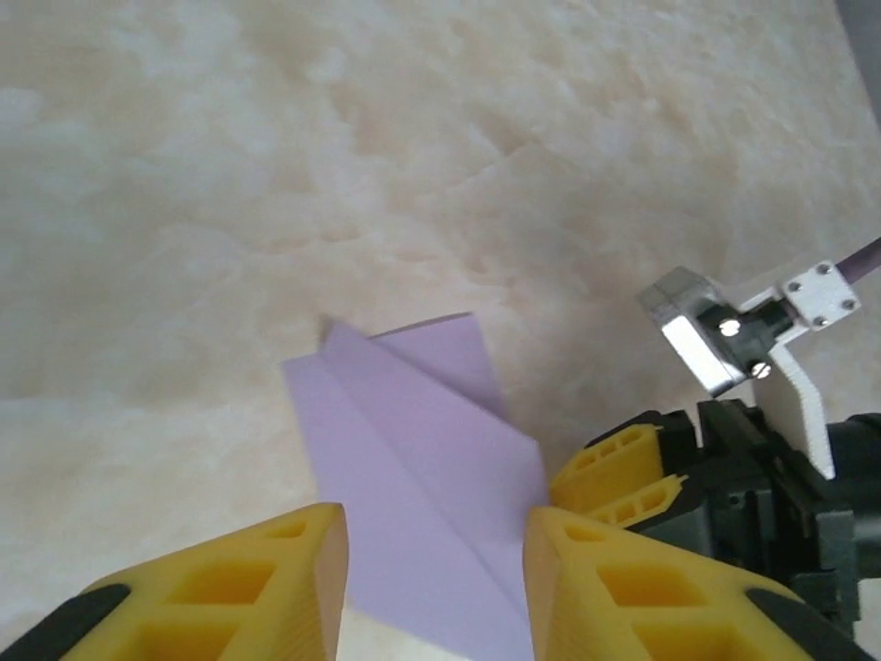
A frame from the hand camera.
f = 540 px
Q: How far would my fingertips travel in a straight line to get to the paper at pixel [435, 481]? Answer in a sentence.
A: Distance is 15.1 cm.
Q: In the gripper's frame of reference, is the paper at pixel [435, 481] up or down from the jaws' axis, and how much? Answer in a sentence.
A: You'd move 9.2 cm down.
